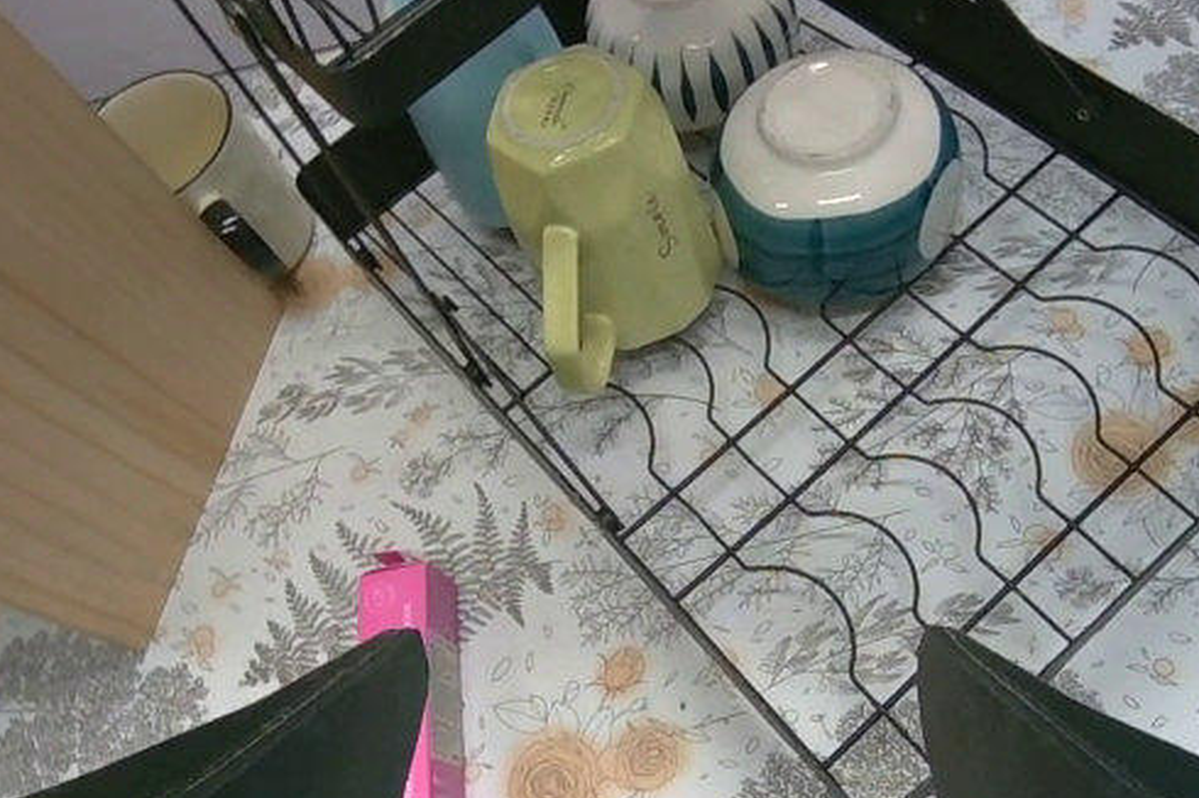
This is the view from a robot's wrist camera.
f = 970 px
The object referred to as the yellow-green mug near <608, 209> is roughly twelve centimetres long.
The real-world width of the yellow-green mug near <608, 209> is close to eight centimetres.
